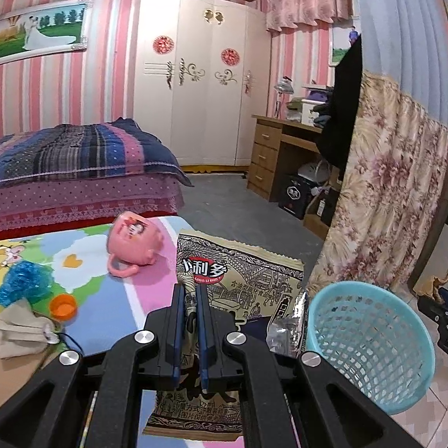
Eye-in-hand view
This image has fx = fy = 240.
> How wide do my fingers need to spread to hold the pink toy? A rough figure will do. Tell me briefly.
About 8 cm across.
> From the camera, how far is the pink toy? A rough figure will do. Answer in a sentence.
The depth is 35 cm.
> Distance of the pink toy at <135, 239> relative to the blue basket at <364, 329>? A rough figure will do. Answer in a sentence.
I'd say 45 cm.
